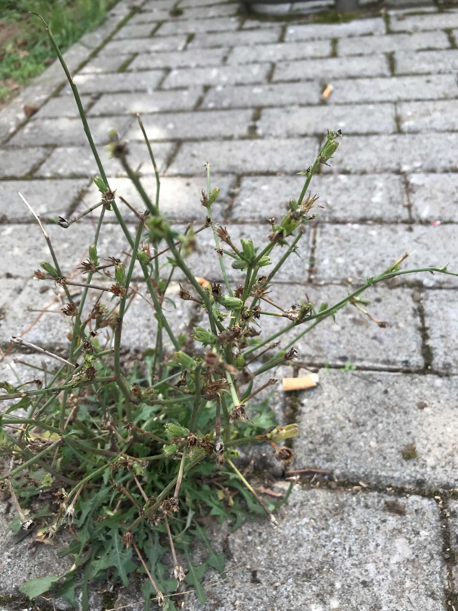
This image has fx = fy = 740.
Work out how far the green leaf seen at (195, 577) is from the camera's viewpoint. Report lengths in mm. 435 millimeters
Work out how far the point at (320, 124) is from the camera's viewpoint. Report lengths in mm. 773 millimeters
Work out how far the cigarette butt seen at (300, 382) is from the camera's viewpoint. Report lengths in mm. 522 millimeters
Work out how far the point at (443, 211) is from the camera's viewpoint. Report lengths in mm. 638 millimeters
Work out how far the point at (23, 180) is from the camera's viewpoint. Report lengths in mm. 766 millimeters
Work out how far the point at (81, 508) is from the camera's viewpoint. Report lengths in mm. 446 millimeters
